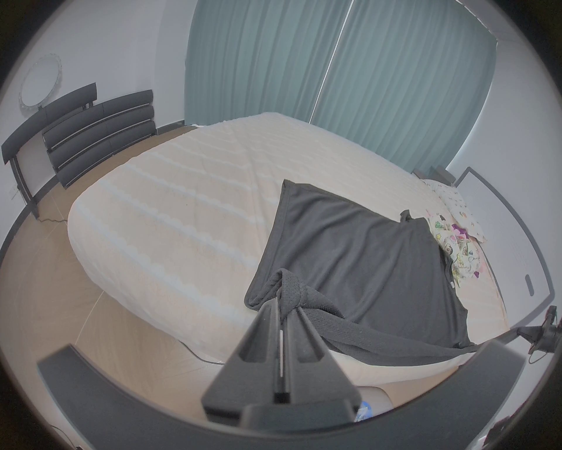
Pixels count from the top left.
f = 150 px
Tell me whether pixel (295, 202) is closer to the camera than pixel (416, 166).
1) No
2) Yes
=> 2
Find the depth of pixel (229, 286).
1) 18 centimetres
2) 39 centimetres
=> 1
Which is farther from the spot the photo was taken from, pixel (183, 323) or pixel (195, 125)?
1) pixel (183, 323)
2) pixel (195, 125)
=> 2
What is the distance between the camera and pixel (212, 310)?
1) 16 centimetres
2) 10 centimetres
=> 1
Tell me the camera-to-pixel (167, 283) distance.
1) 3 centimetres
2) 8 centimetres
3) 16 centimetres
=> 3
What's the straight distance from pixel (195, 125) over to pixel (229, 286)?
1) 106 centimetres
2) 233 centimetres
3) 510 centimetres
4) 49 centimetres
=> 2
